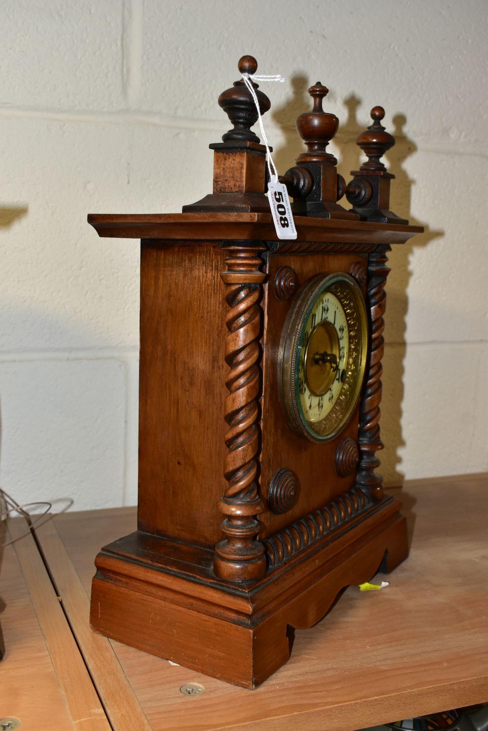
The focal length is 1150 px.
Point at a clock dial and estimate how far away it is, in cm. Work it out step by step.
Pixel: (323, 356)
Edge pixels: (313, 441), (332, 275)
Size in pixels = sqrt((332 - 313)^2 + (441 - 275)^2) = 167 px
Physical size ≈ 12.2 cm
Distance from the camera = focal length * physical size / size in pixels = 1150 * 12.2 / 167 = 84.0 cm
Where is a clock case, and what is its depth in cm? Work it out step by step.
Pixel: (233, 430)
Edge pixels: (225, 680), (247, 57)
Size in pixels = sqrt((247 - 225)^2 + (680 - 57)^2) = 623 px
Physical size ≈ 43.5 cm
Distance from the camera = focal length * physical size / size in pixels = 1150 * 43.5 / 623 = 80.3 cm
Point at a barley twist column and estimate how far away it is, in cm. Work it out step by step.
Pixel: (243, 416)
Edge pixels: (240, 580), (243, 241)
Size in pixels = sqrt((243 - 240)^2 + (580 - 241)^2) = 339 px
Physical size ≈ 22.7 cm
Distance from the camera = focal length * physical size / size in pixels = 1150 * 22.7 / 339 = 77.0 cm
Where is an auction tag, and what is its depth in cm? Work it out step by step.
Pixel: (281, 210)
Edge pixels: (273, 176), (288, 237)
Size in pixels = sqrt((288 - 273)^2 + (237 - 176)^2) = 63 px
Physical size ≈ 4.1 cm
Distance from the camera = focal length * physical size / size in pixels = 1150 * 4.1 / 63 = 74.8 cm
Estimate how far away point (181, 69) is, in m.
1.020
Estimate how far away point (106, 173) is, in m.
1.007
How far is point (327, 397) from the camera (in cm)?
85.7
